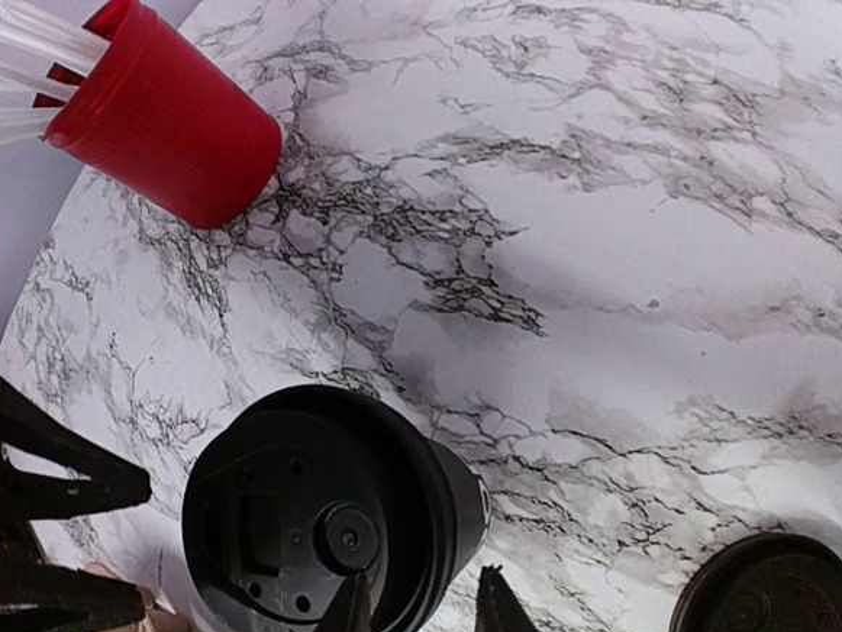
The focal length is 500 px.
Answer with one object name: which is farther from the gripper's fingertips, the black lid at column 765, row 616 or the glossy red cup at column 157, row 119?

glossy red cup

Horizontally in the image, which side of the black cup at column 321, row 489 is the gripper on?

right

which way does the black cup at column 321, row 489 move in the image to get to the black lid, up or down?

down

